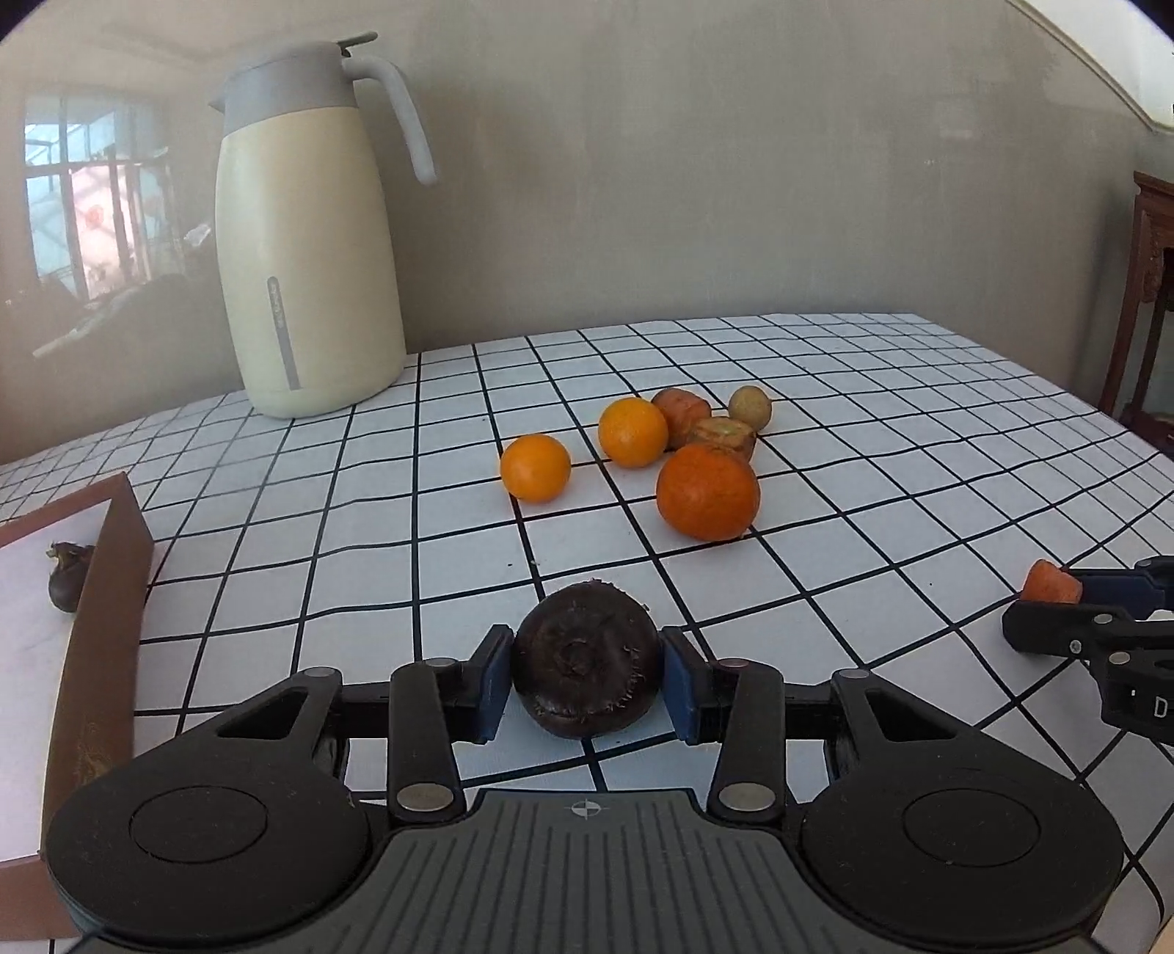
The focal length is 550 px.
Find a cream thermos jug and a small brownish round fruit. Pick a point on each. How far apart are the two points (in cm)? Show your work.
Cream thermos jug: pixel (303, 240), depth: about 29.1 cm
Small brownish round fruit: pixel (748, 402), depth: about 29.3 cm
Difference in the image plane: about 29.5 cm
Depth difference = 29.3 - 29.1 = 0.2 cm
Total distance = sqrt(difference in the image plane^2 + depth difference^2) = sqrt(29.5^2 + 0.2^2) = 29.5 cm
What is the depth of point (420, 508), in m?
0.254
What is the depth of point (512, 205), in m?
0.435
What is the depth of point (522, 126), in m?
0.398
